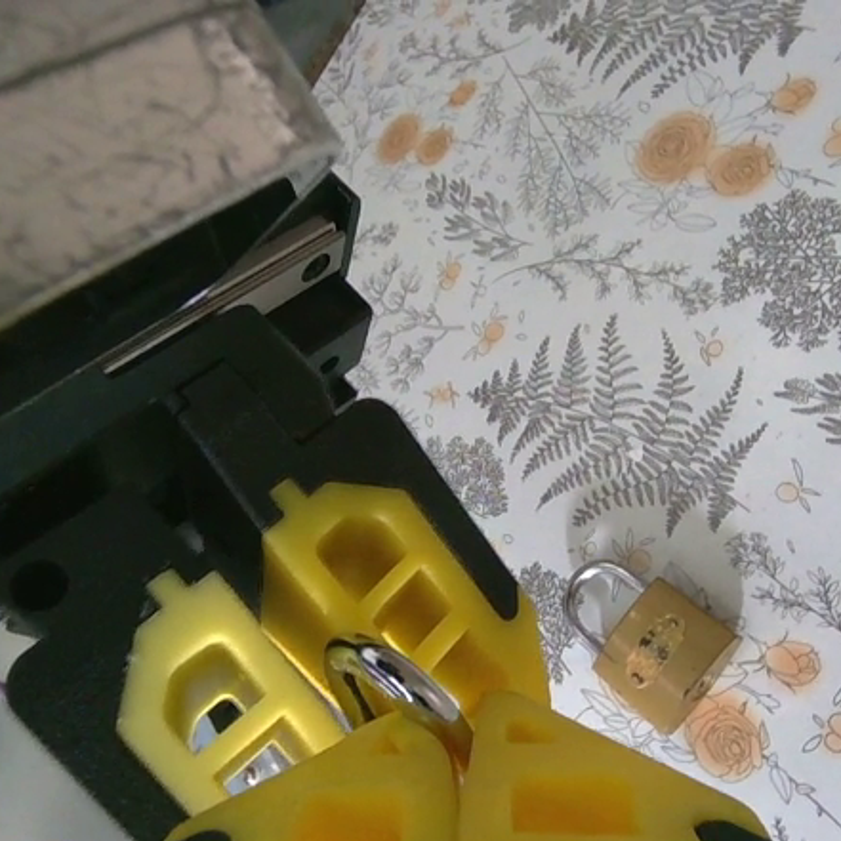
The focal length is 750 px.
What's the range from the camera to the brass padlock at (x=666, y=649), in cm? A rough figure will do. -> 29
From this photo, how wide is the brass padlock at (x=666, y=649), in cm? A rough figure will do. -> 5
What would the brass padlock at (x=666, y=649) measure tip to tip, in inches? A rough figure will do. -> 3
